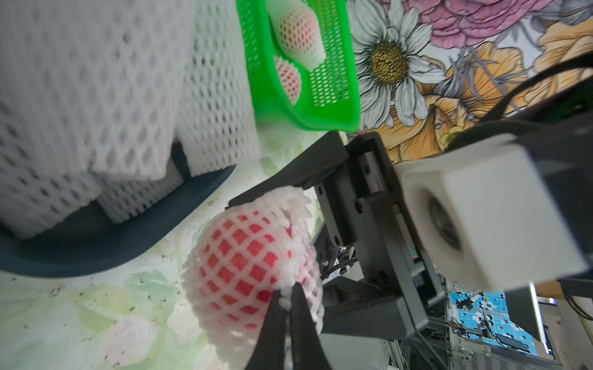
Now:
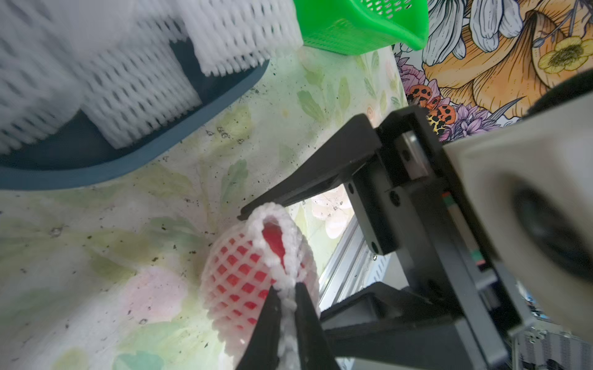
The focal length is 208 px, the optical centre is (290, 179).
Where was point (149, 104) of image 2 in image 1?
[145, 191]
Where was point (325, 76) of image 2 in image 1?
[283, 143]
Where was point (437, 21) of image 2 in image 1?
[373, 99]
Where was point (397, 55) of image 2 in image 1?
hidden
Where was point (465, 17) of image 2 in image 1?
[392, 99]
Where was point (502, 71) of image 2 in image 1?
[418, 142]
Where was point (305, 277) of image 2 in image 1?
moved
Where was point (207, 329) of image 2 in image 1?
[169, 368]
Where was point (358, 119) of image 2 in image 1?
moved
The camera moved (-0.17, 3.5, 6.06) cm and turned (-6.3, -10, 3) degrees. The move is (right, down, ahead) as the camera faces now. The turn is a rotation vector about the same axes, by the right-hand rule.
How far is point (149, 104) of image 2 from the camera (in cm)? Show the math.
In image 1: (145, 191)
Lens distortion: small
Corrected for the turn = (145, 191) rotated by (6.3, 10, -3) degrees = (194, 174)
Shift in y = 174 - 104 = 70 px
Pixels from centre = 174 - 179 = -5 px
Depth = (focal length * move down - pixels from centre * move ahead) / shift = (208 * 3.5 - (-5) * 6.06) / 70 = (728 - (-30.3)) / 70 = 758.3 / 70 = 10.8 cm
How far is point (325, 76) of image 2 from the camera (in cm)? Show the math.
In image 1: (283, 143)
Lens distortion: small, but non-square pixels can throw off triangulation
Depth by eye: about 28.3 cm
